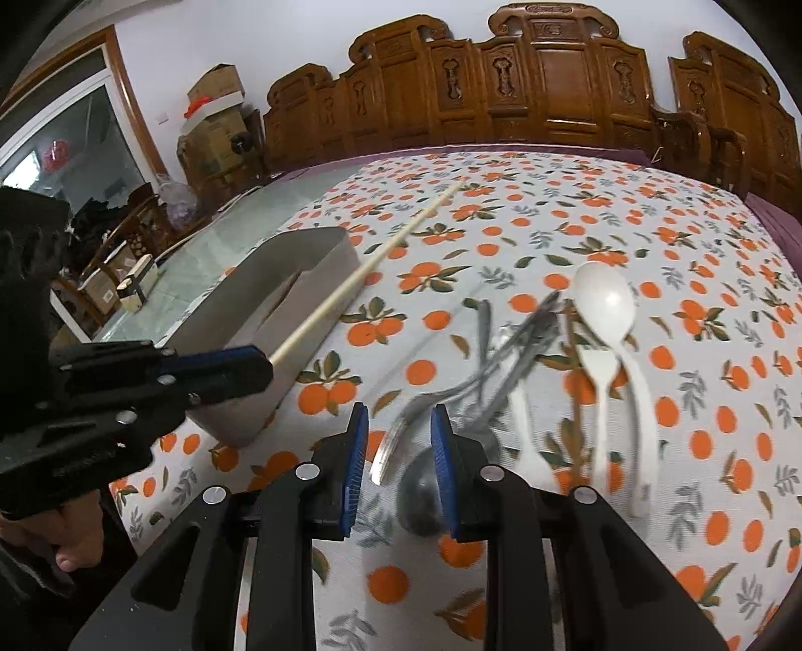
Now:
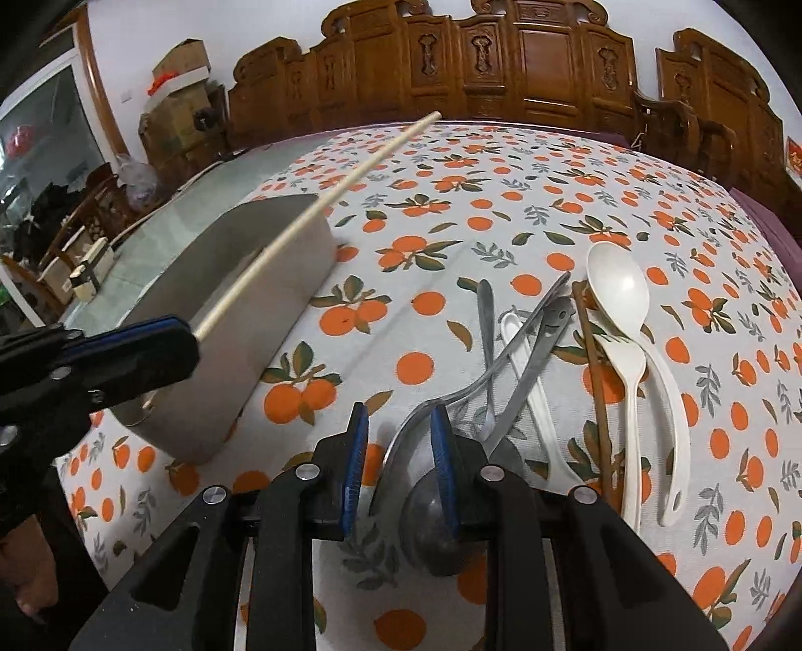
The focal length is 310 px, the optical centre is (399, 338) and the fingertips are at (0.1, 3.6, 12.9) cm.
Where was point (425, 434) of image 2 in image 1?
[422, 425]
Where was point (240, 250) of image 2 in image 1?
[279, 274]
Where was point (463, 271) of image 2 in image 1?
[469, 292]
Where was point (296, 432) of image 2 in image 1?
[323, 421]
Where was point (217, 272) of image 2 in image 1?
[259, 292]
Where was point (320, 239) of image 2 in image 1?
[349, 266]
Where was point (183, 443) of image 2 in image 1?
[229, 427]
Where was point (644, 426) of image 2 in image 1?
[620, 425]
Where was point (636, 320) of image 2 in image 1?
[618, 332]
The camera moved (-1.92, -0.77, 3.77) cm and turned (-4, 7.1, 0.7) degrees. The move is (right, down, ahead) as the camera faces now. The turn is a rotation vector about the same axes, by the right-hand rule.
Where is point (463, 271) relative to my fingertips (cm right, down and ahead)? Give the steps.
In image 1: (469, 292)
Lens distortion: small
Corrected for the turn = (469, 292) rotated by (4, -7.1, -0.7) degrees = (429, 270)
Parallax in x = 429 - 463 = -34 px
Pixels from centre = 429 - 399 = 30 px
Depth = (focal length * move right - pixels from centre * move ahead) / parallax = (310 * (-1.92) - 30 * 3.77) / (-34) = (-595.2 - 113.1) / (-34) = -708.3 / (-34) = 20.8 cm
Right of the camera = (x - centre x) * depth / focal length = (463 - 399) * 20.8 / 310 = 4.3 cm
Down from the camera = (y - centre y) * depth / focal length = (271 - 338) * 20.8 / 310 = -4.5 cm
From the fingertips = (right, down, depth) - fingertips = (4.3, -4.5, 20.8) - (0.1, 3.6, 12.9) = (4.2, -8.1, 7.9) cm
If I closed now, would that point be between the fingertips? no
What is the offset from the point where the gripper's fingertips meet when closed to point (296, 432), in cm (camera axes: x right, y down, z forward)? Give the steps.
In image 1: (323, 421)
Lens distortion: small
Corrected for the turn = (323, 421) rotated by (4, -7.1, -0.7) degrees = (283, 402)
Parallax in y = 402 - 432 = -30 px
Pixels from centre = 402 - 338 = 64 px
Depth = (focal length * move down - pixels from centre * move ahead) / parallax = (310 * (-0.77) - 64 * 3.77) / (-30) = (-238.7 - 241.28) / (-30) = -479.98 / (-30) = 16.0 cm
Right of the camera: about -5.7 cm
Down from the camera: about 5.3 cm
From the fingertips = (right, down, depth) - fingertips = (-5.7, 5.3, 16.0) - (0.1, 3.6, 12.9) = (-5.8, 1.7, 3.1) cm
If I closed now, would that point be between the fingertips? no
